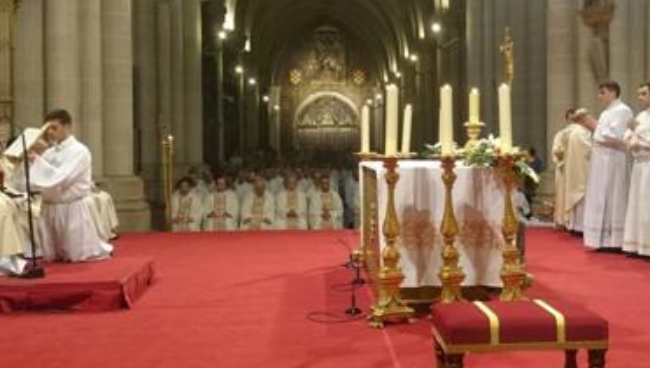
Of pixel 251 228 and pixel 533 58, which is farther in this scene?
pixel 533 58

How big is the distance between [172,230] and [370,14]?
41.1 m

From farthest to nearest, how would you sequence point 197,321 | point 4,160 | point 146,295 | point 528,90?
point 528,90 > point 4,160 > point 146,295 > point 197,321

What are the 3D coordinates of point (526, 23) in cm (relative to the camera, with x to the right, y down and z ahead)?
(490, -390, 2245)

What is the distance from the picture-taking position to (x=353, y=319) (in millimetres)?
6944

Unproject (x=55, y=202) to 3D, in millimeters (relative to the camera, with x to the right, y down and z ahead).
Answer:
(-2591, 172, 9352)

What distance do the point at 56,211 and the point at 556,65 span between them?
29.5 ft

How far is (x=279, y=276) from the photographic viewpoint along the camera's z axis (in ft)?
30.1

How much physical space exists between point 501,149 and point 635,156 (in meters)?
4.31

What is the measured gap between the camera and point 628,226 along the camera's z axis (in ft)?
33.5

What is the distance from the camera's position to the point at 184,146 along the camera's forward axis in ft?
74.8

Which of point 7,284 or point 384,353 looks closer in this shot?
point 384,353

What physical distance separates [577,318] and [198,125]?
2010 centimetres

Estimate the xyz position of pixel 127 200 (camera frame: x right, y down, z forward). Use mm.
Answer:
(-2960, 244, 14466)

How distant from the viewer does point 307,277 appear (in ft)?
29.6

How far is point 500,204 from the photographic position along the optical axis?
7107 millimetres

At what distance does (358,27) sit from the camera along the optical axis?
2344 inches

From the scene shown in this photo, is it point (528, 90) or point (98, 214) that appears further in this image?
point (528, 90)

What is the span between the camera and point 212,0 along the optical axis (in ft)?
105

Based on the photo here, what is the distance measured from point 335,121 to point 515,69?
4125cm

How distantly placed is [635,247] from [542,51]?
12522mm

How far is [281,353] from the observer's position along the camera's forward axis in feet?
19.4

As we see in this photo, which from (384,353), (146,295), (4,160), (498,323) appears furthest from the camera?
(4,160)
